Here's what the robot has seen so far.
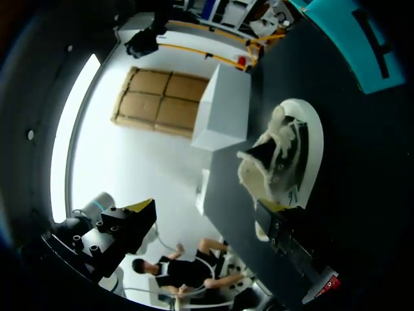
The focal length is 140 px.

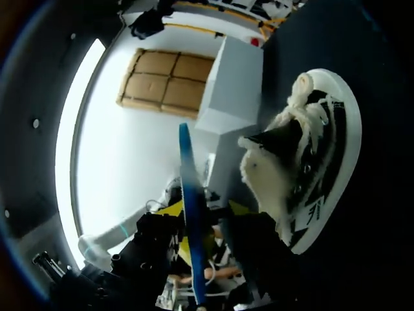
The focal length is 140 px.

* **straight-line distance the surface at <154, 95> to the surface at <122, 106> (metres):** 0.454
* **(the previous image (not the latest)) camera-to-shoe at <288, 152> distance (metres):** 0.167
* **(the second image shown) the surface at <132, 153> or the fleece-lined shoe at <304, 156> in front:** fleece-lined shoe at <304, 156>
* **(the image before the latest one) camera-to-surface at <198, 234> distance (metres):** 1.602
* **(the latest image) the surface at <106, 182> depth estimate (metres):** 1.375
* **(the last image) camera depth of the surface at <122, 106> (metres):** 1.364
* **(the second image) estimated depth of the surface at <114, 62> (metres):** 1.320
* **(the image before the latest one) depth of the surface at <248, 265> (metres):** 0.247
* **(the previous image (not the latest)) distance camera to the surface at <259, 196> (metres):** 0.224
